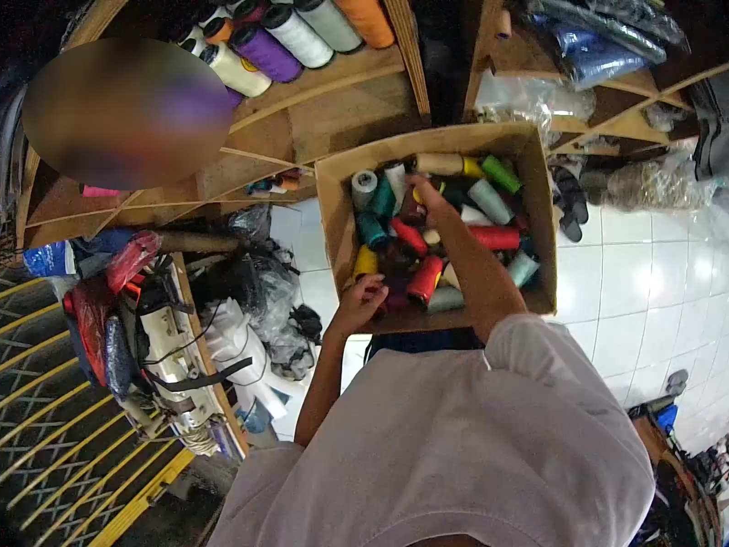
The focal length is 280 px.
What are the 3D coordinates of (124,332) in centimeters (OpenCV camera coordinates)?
(-82.4, 18.7, 67.9)

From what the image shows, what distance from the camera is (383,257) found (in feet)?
2.236

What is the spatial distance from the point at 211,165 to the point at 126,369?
29.57 inches

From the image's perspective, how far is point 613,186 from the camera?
28.46 inches

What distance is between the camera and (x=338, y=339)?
1.499 feet

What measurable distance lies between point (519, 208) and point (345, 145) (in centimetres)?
43.6

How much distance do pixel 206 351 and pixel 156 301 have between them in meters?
0.259

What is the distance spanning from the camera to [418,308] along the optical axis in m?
0.573

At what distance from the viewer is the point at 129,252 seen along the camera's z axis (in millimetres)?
716

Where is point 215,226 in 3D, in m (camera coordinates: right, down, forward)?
(-0.721, -0.235, 1.212)

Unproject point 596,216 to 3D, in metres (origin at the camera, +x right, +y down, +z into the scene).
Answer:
(1.129, -0.298, 1.008)

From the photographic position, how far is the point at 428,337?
1.806 feet

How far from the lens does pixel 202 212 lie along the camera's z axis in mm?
1114

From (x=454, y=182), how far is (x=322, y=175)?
0.941ft

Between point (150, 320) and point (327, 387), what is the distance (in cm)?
73.9

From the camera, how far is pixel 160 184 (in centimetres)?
71.6

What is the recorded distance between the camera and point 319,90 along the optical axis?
30.2 centimetres

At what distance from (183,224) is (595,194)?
183.8cm
